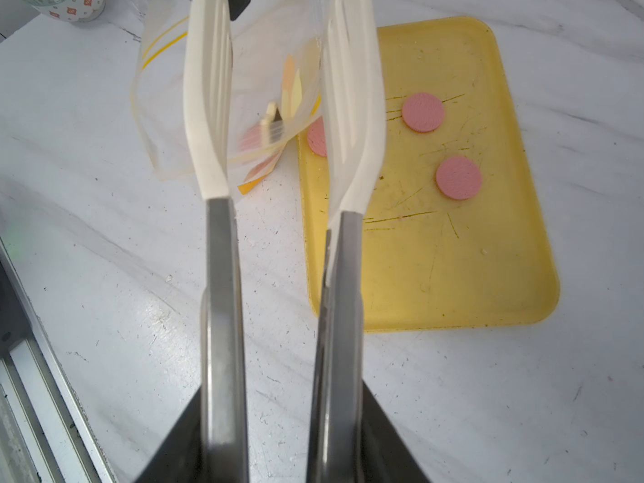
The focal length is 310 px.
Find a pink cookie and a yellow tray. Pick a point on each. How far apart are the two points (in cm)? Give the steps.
Pink cookie: at (459, 178), depth ~ 30.3 cm
Yellow tray: at (456, 261), depth ~ 28.8 cm
Offset across the image ~ 7.6 cm
Depth offset = 30.3 - 28.8 = 1.5 cm
Distance = sqrt(offset across the image**2 + depth offset**2) = sqrt(7.6**2 + 1.5**2) = 7.7 cm
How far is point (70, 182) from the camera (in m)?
0.351
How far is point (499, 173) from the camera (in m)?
0.303
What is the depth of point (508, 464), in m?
0.249
